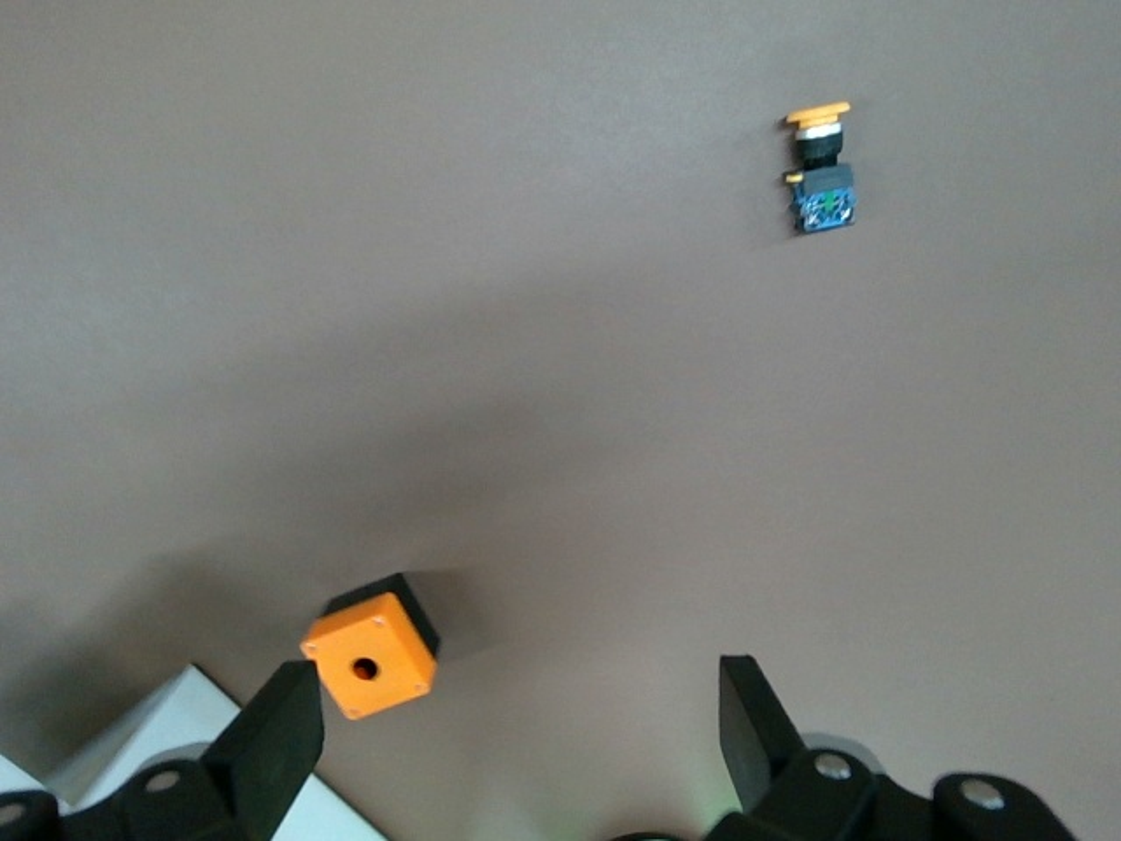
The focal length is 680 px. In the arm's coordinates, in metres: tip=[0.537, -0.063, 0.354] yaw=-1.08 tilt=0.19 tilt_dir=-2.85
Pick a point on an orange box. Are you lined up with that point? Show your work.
Orange box: at (370, 652)
Going straight down, the gripper lands at: (562, 362)
Offset right in the image ~ -0.147 m
Offset up in the image ~ -0.213 m
Image right, in the arm's axes = (cos(yaw), sin(yaw)) = (cos(-1.08), sin(-1.08)) = (0.471, -0.882)
Image up, in the arm's axes = (-sin(yaw), cos(yaw)) = (0.882, 0.471)
Move = offset right * image right + offset up * image up = -0.147 * (0.471, -0.882) + (-0.213) * (0.882, 0.471) = (-0.257, 0.029) m
Target = tip + move = (0.537, -0.063) + (-0.257, 0.029) = (0.280, -0.034) m
Distance to move = sqrt((-0.257)**2 + 0.029**2) = 0.259 m
Lined up (within 0.02 m)? 0.259 >= 0.02, so no
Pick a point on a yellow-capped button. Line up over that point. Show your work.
Yellow-capped button: at (818, 167)
Going straight down, the gripper lands at: (562, 362)
Offset right in the image ~ 0.169 m
Offset up in the image ~ 0.134 m
Image right, in the arm's axes = (cos(yaw), sin(yaw)) = (cos(-1.08), sin(-1.08)) = (0.471, -0.882)
Image up, in the arm's axes = (-sin(yaw), cos(yaw)) = (0.882, 0.471)
Move = offset right * image right + offset up * image up = 0.169 * (0.471, -0.882) + 0.134 * (0.882, 0.471) = (0.198, -0.086) m
Target = tip + move = (0.537, -0.063) + (0.198, -0.086) = (0.735, -0.149) m
Distance to move = sqrt(0.198**2 + (-0.086)**2) = 0.216 m
Lined up to begin with (within 0.02 m)? 0.216 >= 0.02, so no
